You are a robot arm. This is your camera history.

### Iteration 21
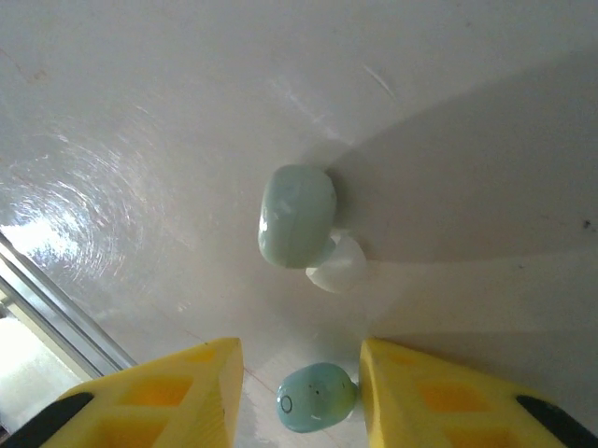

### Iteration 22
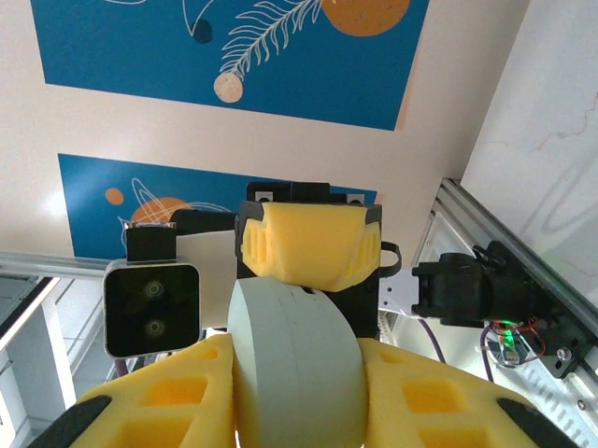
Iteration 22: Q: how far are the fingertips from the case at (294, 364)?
~0.8 in
